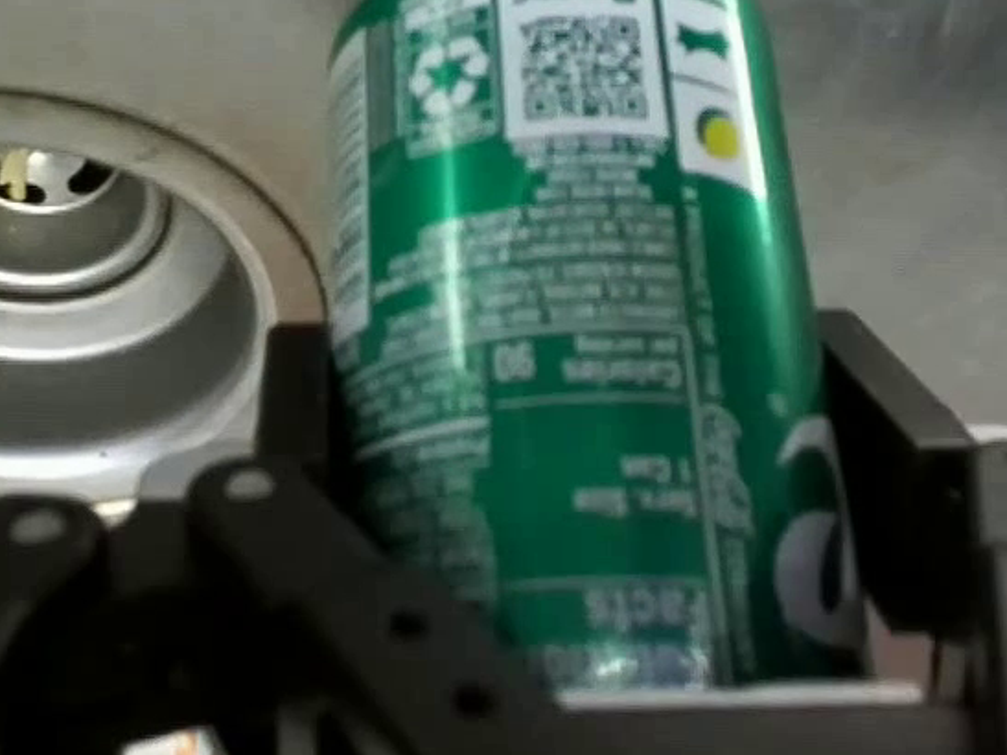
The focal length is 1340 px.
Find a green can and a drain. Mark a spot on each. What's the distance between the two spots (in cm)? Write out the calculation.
Green can: at (578, 282), depth ≈ 13.6 cm
Drain: at (8, 299), depth ≈ 28.3 cm
Offset across the image ≈ 9.2 cm
Depth offset = 28.3 - 13.6 = 14.7 cm
Straight-line distance = sqrt(offset across the image^2 + depth offset^2) = sqrt(9.2^2 + 14.7^2) = 17.3 cm
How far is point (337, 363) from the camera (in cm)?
15.3
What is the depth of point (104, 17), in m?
0.190
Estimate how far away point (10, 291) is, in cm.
28.3
